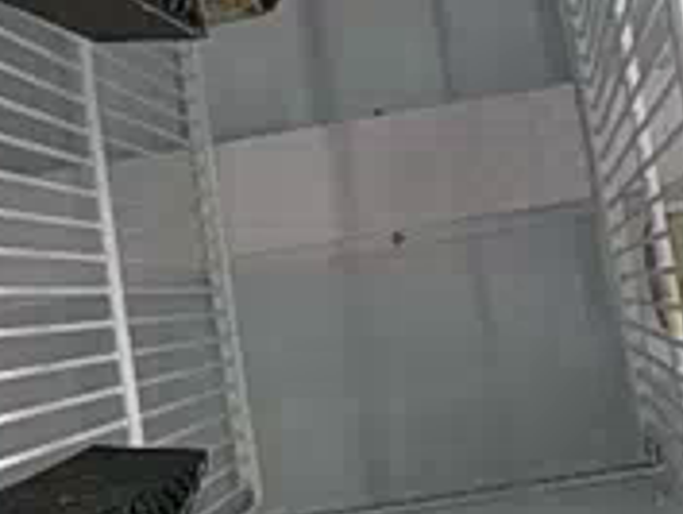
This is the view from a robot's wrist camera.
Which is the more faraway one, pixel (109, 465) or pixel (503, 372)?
Pixel (503, 372).
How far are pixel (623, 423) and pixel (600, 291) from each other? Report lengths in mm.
Approx. 95 millimeters.
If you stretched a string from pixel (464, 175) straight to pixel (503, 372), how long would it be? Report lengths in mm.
Approx. 146 millimeters.
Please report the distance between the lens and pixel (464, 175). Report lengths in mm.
Approx. 592 millimeters.
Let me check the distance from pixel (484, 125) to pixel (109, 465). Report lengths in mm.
Approx. 460 millimeters.
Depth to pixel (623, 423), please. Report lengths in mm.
Approx. 576 millimeters.
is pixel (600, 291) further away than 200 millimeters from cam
Yes.
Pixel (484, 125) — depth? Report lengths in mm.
Approx. 589 millimeters.
